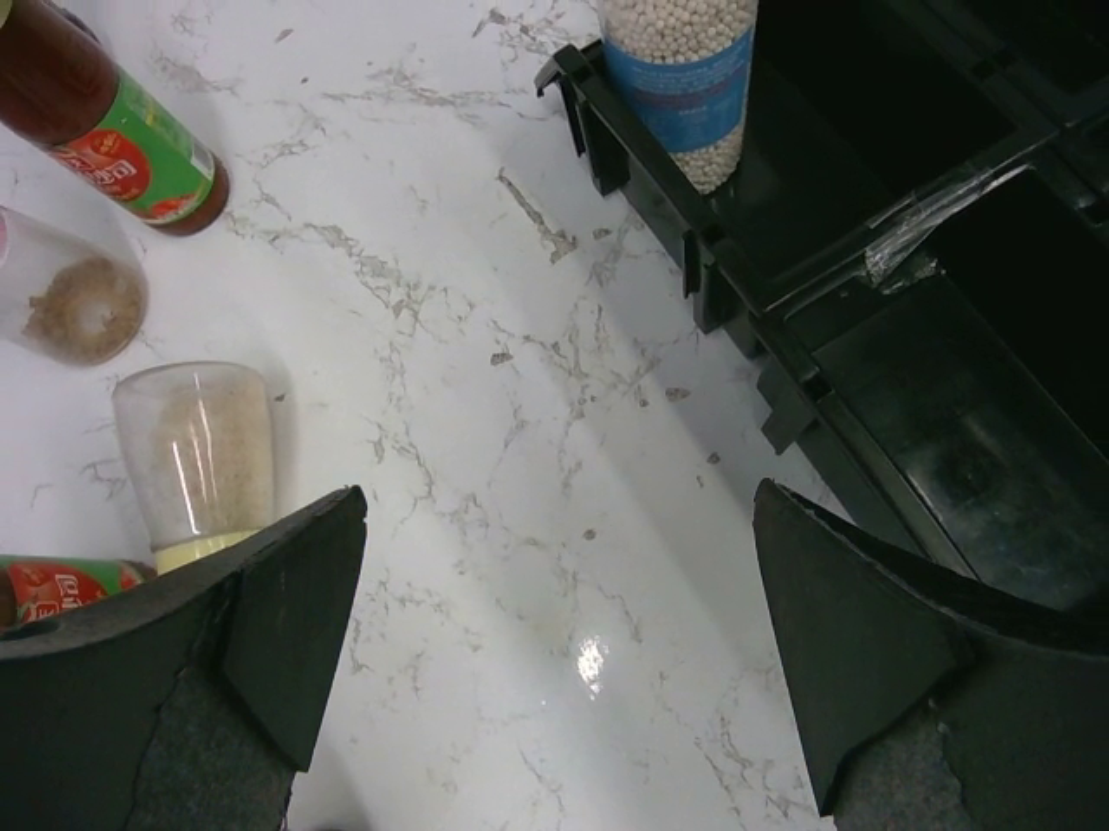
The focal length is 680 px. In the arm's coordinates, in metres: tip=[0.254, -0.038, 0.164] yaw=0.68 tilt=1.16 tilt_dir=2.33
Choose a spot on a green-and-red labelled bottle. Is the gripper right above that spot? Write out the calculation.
Green-and-red labelled bottle: pixel (71, 103)
Where the gripper would land: (627, 556)
Offset right in the picture ≈ -0.219 m
Offset up in the picture ≈ 0.182 m
Picture right, in the arm's axes = (cos(yaw), sin(yaw)) = (cos(0.68), sin(0.68)) = (0.778, 0.629)
Picture up, in the arm's axes = (-sin(yaw), cos(yaw)) = (-0.629, 0.778)
Move = offset right · picture right + offset up · picture up = -0.219 · (0.778, 0.629) + 0.182 · (-0.629, 0.778) = (-0.285, 0.004) m
New position = tip + move = (0.254, -0.038) + (-0.285, 0.004) = (-0.031, -0.034) m
Length of the move = √((-0.285)² + 0.004²) = 0.285 m
Lined up (within 0.02 m)? 0.285 ≥ 0.02, so no
